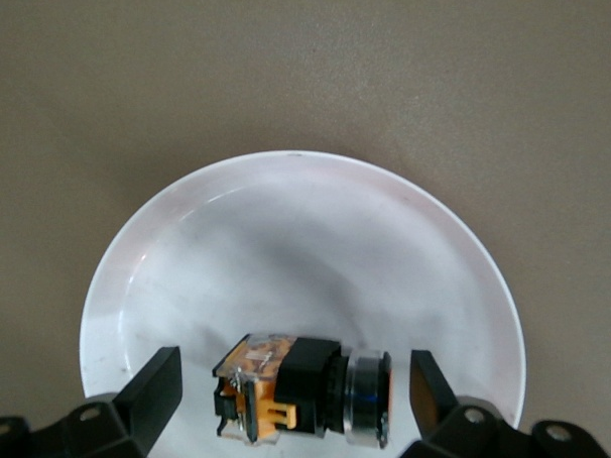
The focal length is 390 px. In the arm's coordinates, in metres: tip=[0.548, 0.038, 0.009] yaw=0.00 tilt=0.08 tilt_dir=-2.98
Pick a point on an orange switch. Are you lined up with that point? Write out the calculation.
Orange switch: at (302, 389)
Spot straight below the gripper: (299, 359)
Gap right in the image ≈ 0.004 m
Gap up in the image ≈ 0.000 m
Image right, in the arm's axes = (cos(yaw), sin(yaw)) = (cos(0.00), sin(0.00)) = (1.000, 0.000)
Image up, in the arm's axes = (-sin(yaw), cos(yaw)) = (0.000, 1.000)
Move = gap right × image right + gap up × image up = 0.004 × (1.000, 0.000) + 0.000 × (0.000, 1.000) = (0.004, 0.000) m
Goal = tip + move = (0.548, 0.038) + (0.004, 0.000) = (0.552, 0.038) m
Length of the move = √(0.004² + 0.000²) = 0.004 m
Lined up (within 0.02 m)? 0.004 < 0.02, so yes
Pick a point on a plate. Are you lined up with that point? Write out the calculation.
Plate: at (302, 247)
Spot straight below the gripper: (299, 359)
Gap right in the image ≈ 0.001 m
Gap up in the image ≈ 0.045 m
Image right, in the arm's axes = (cos(yaw), sin(yaw)) = (cos(0.00), sin(0.00)) = (1.000, 0.000)
Image up, in the arm's axes = (-sin(yaw), cos(yaw)) = (0.000, 1.000)
Move = gap right × image right + gap up × image up = 0.001 × (1.000, 0.000) + 0.045 × (0.000, 1.000) = (0.001, 0.045) m
Goal = tip + move = (0.548, 0.038) + (0.001, 0.045) = (0.549, 0.083) m
Length of the move = √(0.001² + 0.045²) = 0.045 m
Lined up (within 0.02 m)? 0.045 ≥ 0.02, so no
